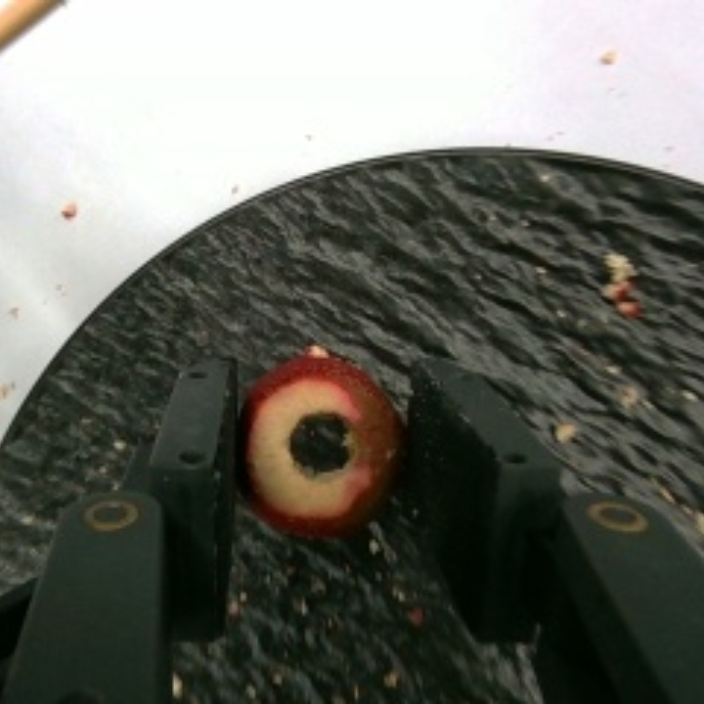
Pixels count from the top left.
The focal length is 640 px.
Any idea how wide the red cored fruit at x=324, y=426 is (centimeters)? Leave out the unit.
2.4
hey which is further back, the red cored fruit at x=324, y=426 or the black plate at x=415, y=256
black plate
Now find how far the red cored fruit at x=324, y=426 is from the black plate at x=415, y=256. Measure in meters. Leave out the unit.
0.055
